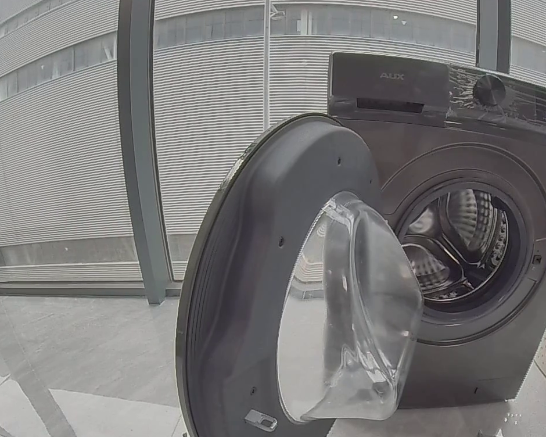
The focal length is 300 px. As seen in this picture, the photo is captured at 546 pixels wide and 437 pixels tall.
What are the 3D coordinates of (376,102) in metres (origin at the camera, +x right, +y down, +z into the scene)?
(0.175, -0.213, 0.517)

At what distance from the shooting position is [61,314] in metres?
1.35

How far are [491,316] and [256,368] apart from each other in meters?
0.64

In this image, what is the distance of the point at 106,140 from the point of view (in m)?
1.41

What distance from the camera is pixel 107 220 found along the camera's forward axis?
1.51 meters

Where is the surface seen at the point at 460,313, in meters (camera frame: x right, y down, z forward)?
(0.427, 0.204, 0.580)

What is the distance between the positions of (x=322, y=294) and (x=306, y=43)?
124.2cm

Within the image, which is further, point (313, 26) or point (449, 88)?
point (313, 26)

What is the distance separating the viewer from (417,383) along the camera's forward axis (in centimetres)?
62.8

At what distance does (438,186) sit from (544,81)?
48.56 inches

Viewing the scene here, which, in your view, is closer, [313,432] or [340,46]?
[313,432]

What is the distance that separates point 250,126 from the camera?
1330 millimetres

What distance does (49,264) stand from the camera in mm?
1628

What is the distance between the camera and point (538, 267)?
0.52m

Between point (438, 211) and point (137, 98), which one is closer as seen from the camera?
point (438, 211)

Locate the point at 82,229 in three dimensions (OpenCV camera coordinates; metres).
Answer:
(-1.031, 0.017, 1.547)

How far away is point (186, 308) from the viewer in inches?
7.66

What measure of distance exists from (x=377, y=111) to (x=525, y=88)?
0.31 metres

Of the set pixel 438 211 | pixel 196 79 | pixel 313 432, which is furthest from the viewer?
pixel 196 79

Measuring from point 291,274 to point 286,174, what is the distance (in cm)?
8.2

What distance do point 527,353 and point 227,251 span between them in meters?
0.83

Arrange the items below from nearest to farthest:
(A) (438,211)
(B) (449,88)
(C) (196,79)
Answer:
(B) (449,88) → (A) (438,211) → (C) (196,79)

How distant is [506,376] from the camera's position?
0.58 metres
